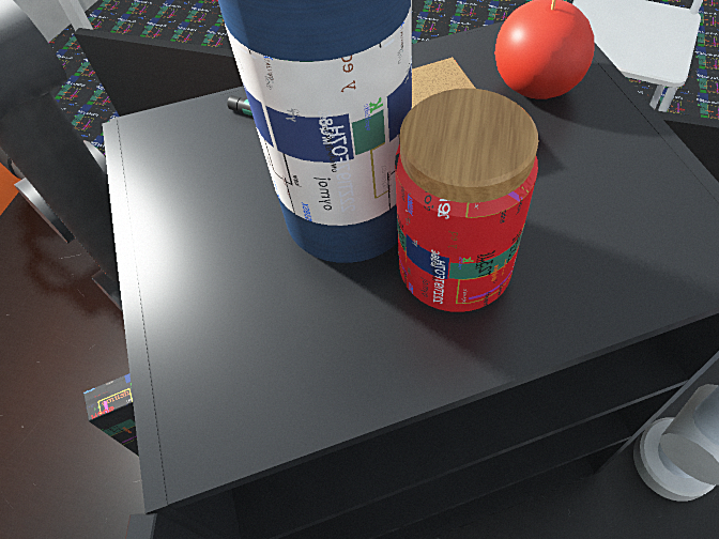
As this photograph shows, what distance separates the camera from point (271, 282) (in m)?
0.377

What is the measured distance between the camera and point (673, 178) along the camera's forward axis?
1.306 feet

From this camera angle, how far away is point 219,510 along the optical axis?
407mm

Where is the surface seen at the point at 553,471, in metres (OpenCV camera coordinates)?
(0.252, 0.261, 0.742)

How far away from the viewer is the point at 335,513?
0.446m

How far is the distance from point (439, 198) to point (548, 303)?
4.89 inches

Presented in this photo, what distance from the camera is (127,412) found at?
69.0cm

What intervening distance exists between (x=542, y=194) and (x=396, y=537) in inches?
19.84

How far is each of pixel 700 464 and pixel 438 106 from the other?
56.3 cm

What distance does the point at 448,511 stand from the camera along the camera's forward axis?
72.7 centimetres

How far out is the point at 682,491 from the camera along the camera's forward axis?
0.692 metres

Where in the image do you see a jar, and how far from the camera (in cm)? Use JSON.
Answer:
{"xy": [462, 196], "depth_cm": 26.4}

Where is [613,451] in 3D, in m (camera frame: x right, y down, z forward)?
(0.295, 0.212, 0.660)

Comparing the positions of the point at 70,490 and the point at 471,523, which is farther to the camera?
the point at 70,490

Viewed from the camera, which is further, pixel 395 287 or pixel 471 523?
pixel 471 523

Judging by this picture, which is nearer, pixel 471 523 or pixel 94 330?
pixel 471 523

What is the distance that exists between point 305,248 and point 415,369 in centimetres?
11.0

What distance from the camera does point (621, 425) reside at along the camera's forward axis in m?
0.613
